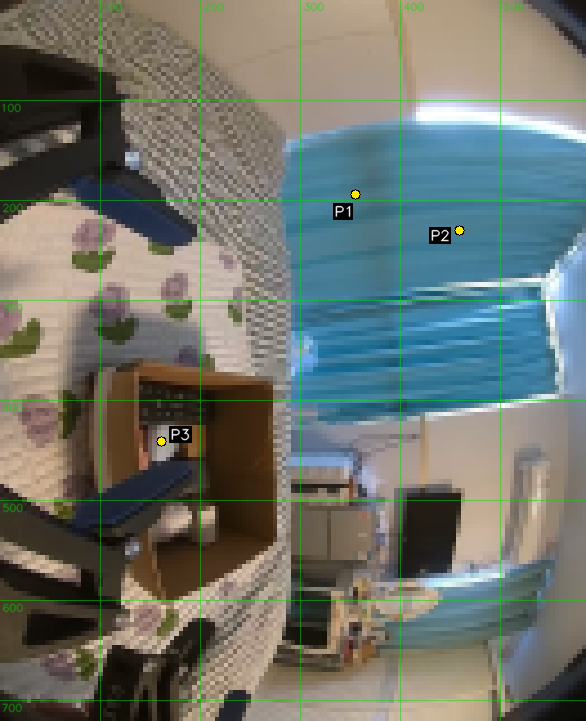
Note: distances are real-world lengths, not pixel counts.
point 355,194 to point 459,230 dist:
24.7 inches
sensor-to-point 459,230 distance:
47.6 inches
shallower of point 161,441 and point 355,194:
Point 161,441
